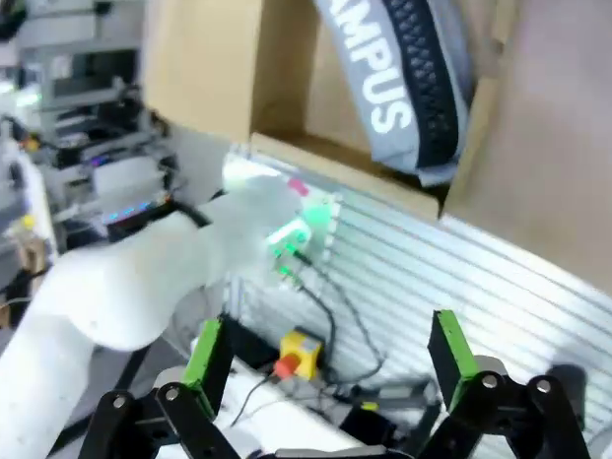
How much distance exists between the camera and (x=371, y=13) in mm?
211

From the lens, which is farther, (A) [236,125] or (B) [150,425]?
(A) [236,125]

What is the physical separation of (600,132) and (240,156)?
55.7cm

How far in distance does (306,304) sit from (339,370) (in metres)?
0.16

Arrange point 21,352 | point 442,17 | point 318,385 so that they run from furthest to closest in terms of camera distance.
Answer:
point 318,385
point 21,352
point 442,17

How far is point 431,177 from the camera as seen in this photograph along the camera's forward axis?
0.24 meters

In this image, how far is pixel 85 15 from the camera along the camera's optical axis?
2304 mm

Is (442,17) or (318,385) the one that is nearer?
(442,17)

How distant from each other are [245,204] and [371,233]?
198mm

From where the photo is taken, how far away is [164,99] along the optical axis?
0.37 meters

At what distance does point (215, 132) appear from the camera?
0.33 meters

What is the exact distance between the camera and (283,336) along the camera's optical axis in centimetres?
75.7

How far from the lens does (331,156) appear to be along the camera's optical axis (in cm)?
29.2

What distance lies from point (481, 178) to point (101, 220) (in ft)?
7.04

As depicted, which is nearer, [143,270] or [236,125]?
[236,125]

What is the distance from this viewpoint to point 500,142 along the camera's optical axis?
268 millimetres

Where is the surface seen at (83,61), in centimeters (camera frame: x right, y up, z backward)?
(-164.5, 124.5, -208.7)

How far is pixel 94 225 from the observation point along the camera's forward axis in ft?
6.72

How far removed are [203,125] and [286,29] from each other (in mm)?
125

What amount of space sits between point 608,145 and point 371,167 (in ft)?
0.68

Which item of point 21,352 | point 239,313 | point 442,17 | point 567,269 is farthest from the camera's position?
point 239,313

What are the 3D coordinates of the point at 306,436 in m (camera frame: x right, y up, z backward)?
(0.001, -0.435, -0.667)

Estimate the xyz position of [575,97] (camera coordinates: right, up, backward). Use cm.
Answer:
(21.4, 10.7, -21.5)
